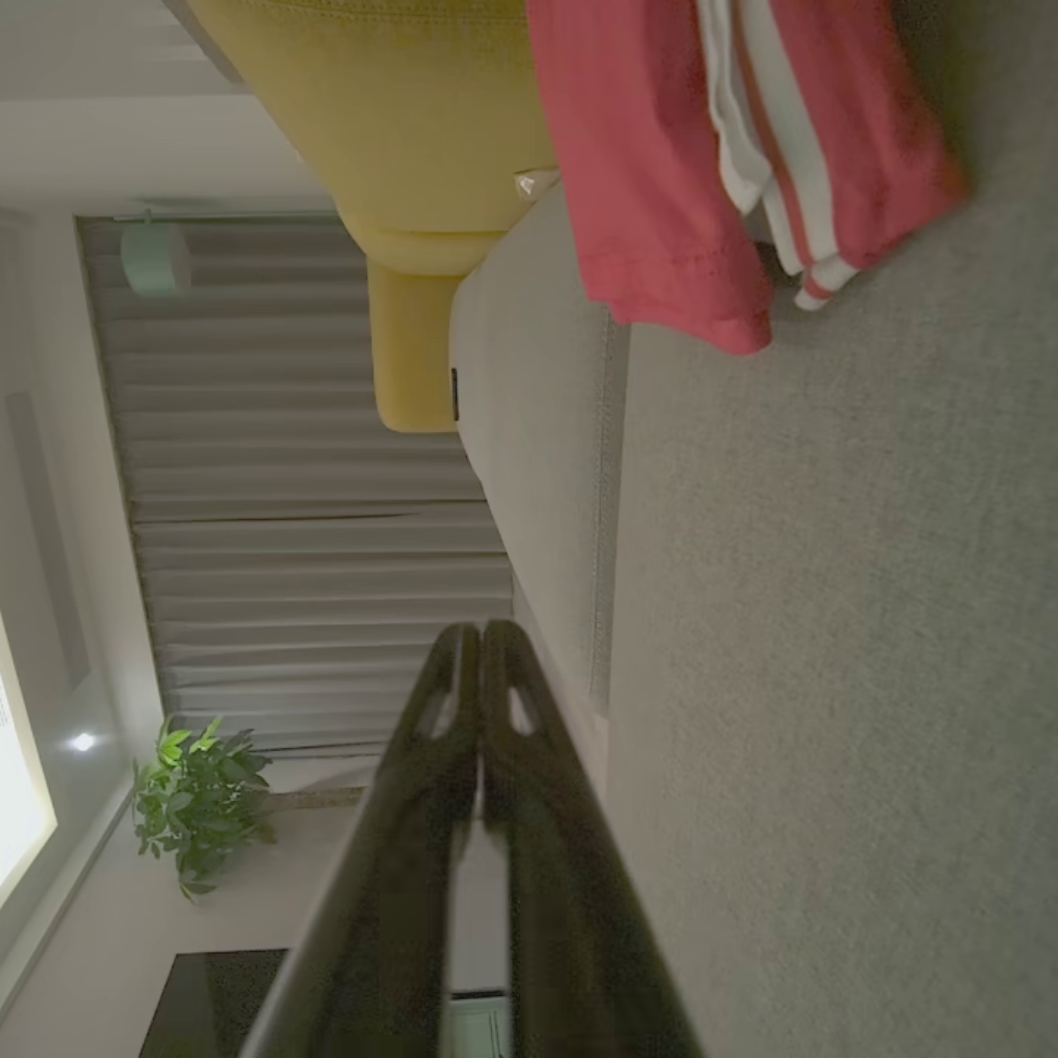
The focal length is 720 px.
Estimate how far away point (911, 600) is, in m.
0.16
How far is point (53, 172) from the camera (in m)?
2.40
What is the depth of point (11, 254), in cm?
332.2
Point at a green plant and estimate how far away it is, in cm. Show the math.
Location: (202, 788)
Edges: (137, 815), (264, 803)
Size in pixels = sqrt((264 - 137)^2 + (815 - 803)^2) = 128 px
Physical size: about 59.2 cm
Depth = focal length * physical size / size in pixels = 720 * 59.2 / 128 = 333.0 cm
